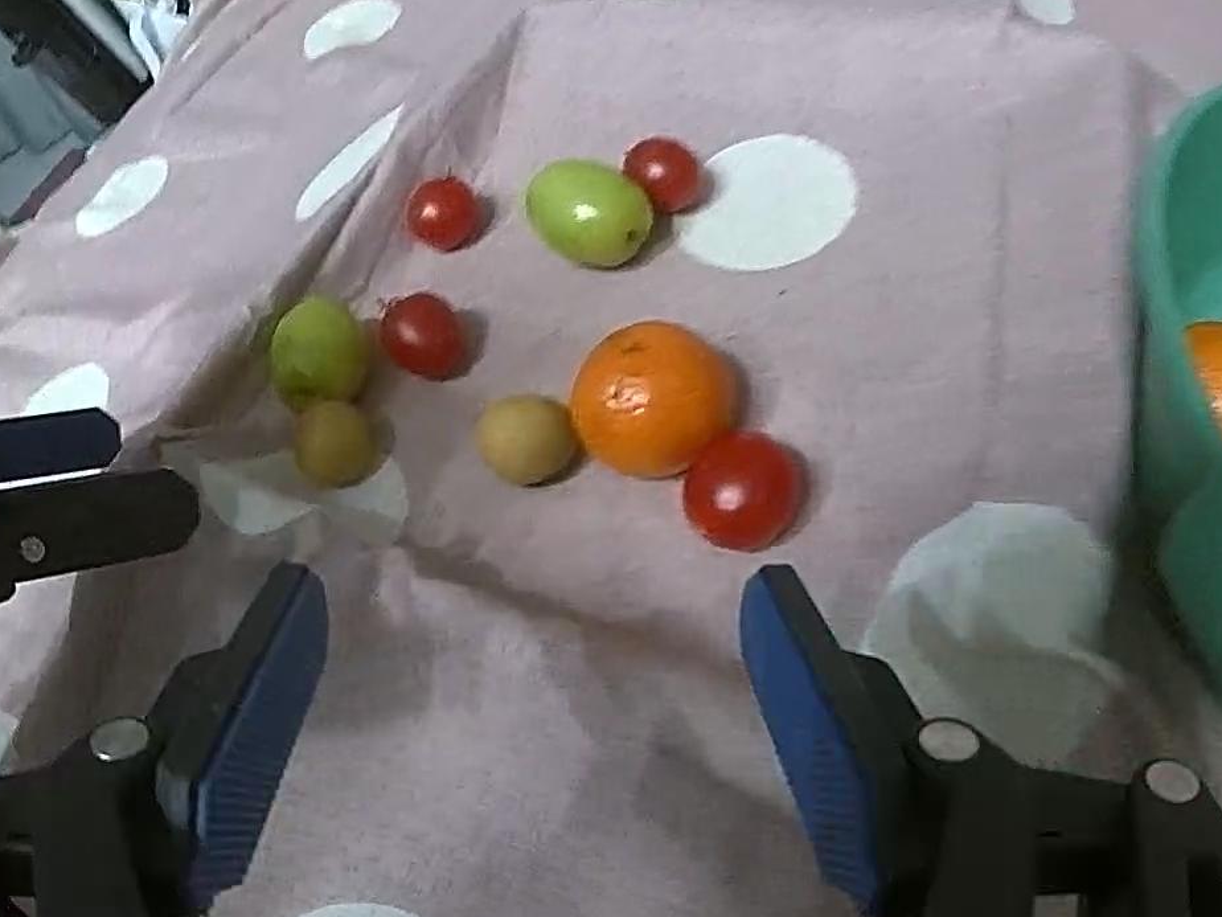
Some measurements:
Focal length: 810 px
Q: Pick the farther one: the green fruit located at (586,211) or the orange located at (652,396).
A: green fruit
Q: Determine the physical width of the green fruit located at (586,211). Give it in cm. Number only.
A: 4.5
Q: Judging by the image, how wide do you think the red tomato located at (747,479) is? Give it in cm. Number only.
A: 3.0
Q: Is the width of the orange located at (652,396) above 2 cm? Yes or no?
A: yes
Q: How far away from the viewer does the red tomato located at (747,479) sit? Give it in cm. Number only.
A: 19.0
